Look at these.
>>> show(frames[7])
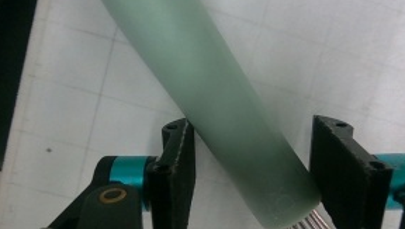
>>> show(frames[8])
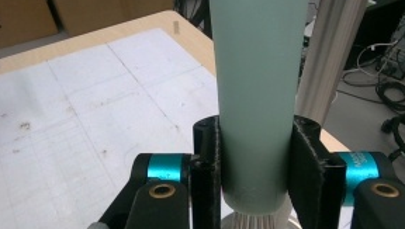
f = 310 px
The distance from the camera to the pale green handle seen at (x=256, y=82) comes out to 3.2 inches.
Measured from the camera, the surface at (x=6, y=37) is 73.5 inches away.
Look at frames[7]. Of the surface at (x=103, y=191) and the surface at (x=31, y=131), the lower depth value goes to the surface at (x=103, y=191).
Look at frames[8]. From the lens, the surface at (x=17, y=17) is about 72.6 inches away.
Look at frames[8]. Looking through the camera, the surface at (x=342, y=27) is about 5.1 inches away.
